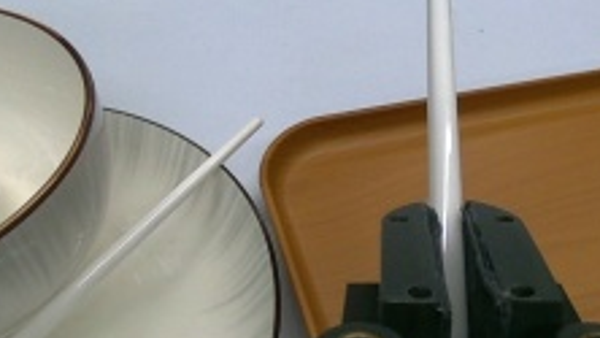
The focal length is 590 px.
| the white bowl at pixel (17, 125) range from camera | 20.7 centimeters |
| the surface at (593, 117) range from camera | 27.1 centimeters |
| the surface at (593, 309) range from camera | 19.7 centimeters |
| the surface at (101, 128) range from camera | 17.2 centimeters |
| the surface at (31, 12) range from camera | 32.7 centimeters |
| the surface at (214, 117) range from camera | 27.1 centimeters |
